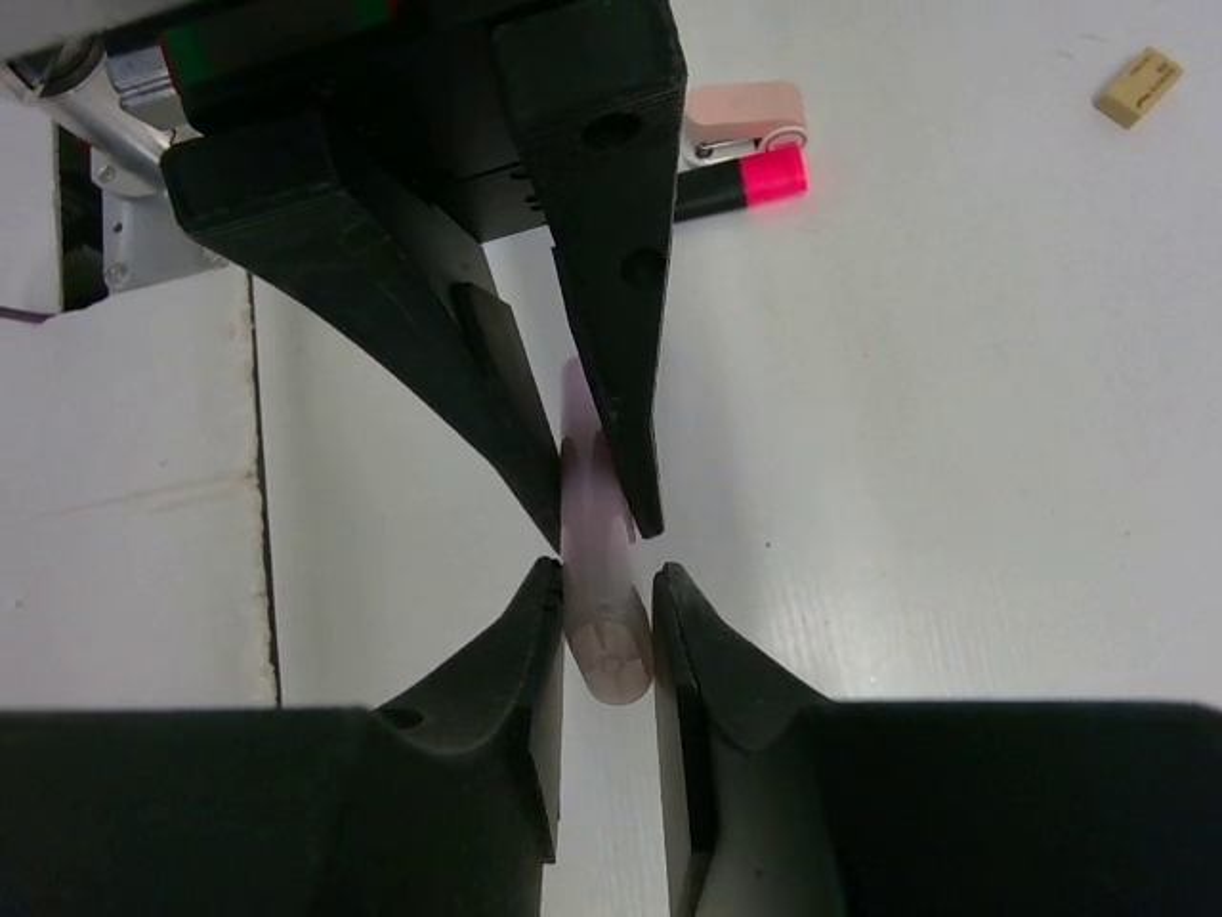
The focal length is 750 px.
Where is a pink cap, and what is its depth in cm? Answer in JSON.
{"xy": [774, 172], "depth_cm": 38.2}
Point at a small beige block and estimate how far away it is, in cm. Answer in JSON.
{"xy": [1152, 75], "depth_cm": 36.4}
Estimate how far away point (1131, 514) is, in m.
0.341
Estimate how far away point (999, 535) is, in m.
0.348
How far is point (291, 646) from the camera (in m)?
0.391
